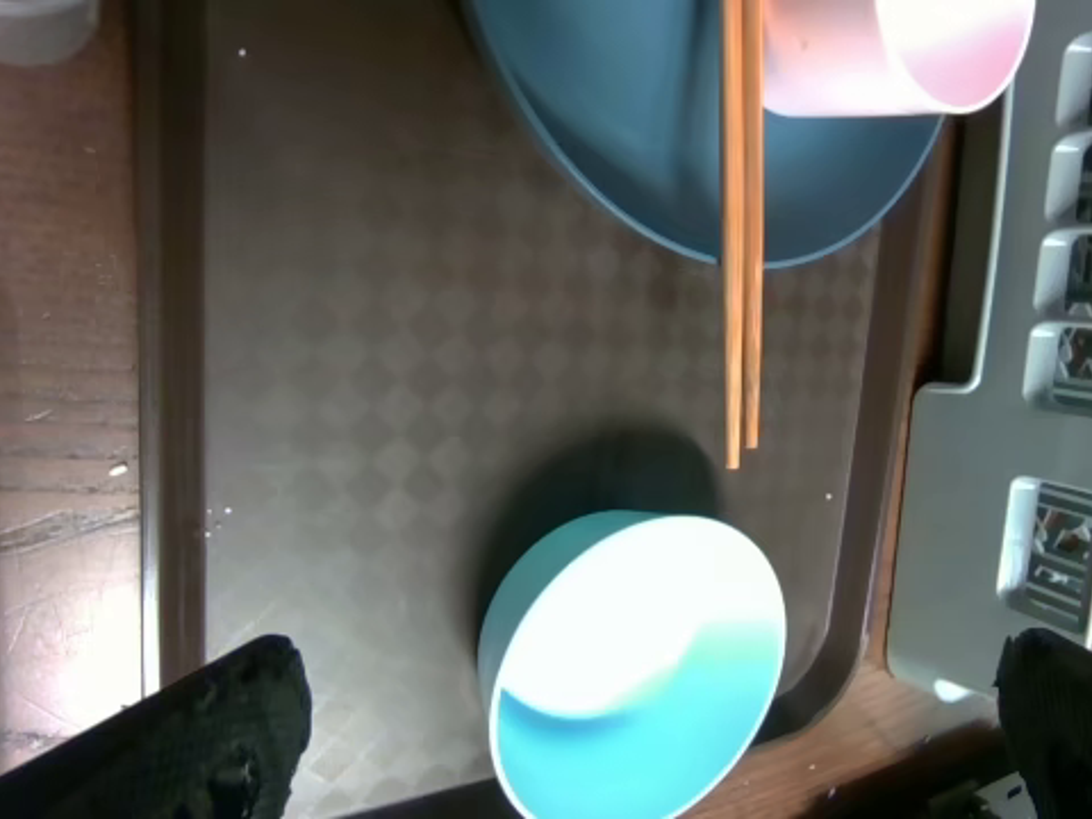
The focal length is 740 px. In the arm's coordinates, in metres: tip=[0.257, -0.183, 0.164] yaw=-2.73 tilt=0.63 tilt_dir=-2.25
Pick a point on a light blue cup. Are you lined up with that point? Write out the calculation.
Light blue cup: at (633, 617)
Spot straight below the gripper: (353, 433)
Gap right in the image: about 0.104 m
Gap up in the image: about -0.088 m
Image right, in the arm's axes = (cos(yaw), sin(yaw)) = (cos(-2.73), sin(-2.73)) = (-0.916, -0.400)
Image up, in the arm's axes = (-sin(yaw), cos(yaw)) = (0.400, -0.916)
Move = gap right * image right + gap up * image up = 0.104 * (-0.916, -0.400) + (-0.088) * (0.400, -0.916) = (-0.130, 0.039) m
New position = tip + move = (0.257, -0.183) + (-0.130, 0.039) = (0.127, -0.144) m
Length of the move = sqrt((-0.130)^2 + 0.039^2) = 0.136 m
Lined up (within 0.02 m)? 0.136 >= 0.02, so no
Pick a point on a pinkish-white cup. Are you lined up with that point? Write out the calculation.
Pinkish-white cup: at (872, 58)
Spot straight below the gripper: (353, 433)
Gap right in the image: about 0.135 m
Gap up in the image: about 0.115 m
Image right, in the arm's axes = (cos(yaw), sin(yaw)) = (cos(-2.73), sin(-2.73)) = (-0.916, -0.400)
Image up, in the arm's axes = (-sin(yaw), cos(yaw)) = (0.400, -0.916)
Move = gap right * image right + gap up * image up = 0.135 * (-0.916, -0.400) + 0.115 * (0.400, -0.916) = (-0.078, -0.159) m
New position = tip + move = (0.257, -0.183) + (-0.078, -0.159) = (0.179, -0.342) m
Length of the move = sqrt((-0.078)^2 + (-0.159)^2) = 0.177 m
Lined up (within 0.02 m)? 0.177 >= 0.02, so no
